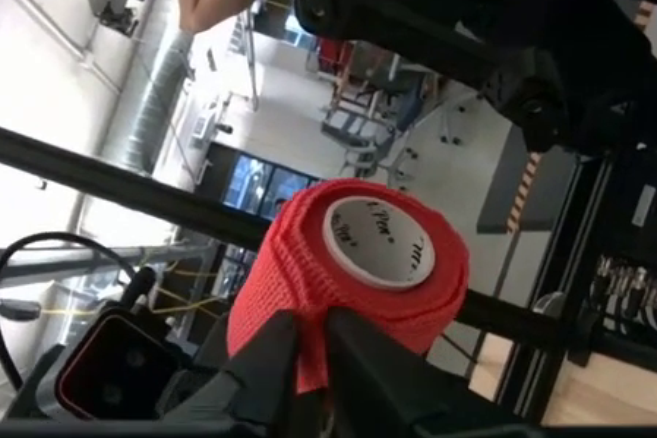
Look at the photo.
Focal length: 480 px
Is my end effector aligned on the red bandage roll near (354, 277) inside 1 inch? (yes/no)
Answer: Yes.
